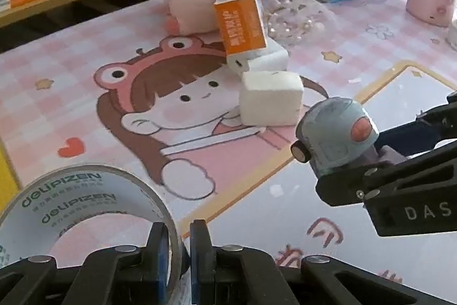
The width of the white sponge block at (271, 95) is 5.5 cm.
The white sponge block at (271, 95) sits 33.1 cm from the camera.
